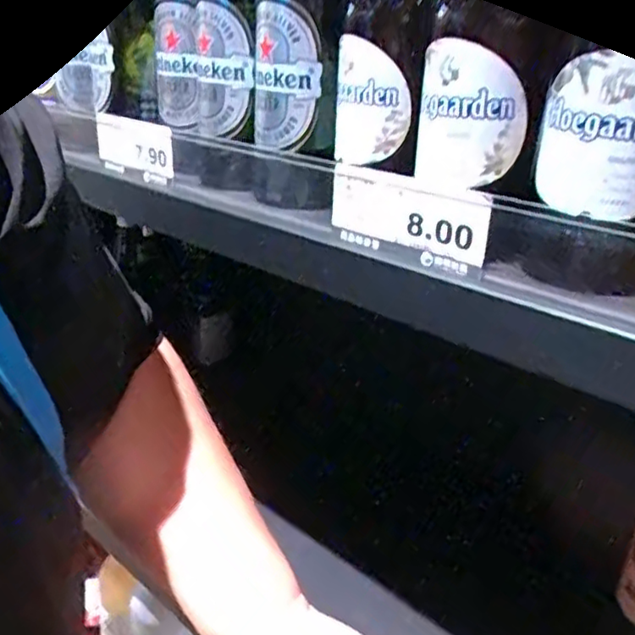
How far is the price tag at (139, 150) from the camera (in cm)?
45.0
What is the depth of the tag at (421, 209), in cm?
31.1
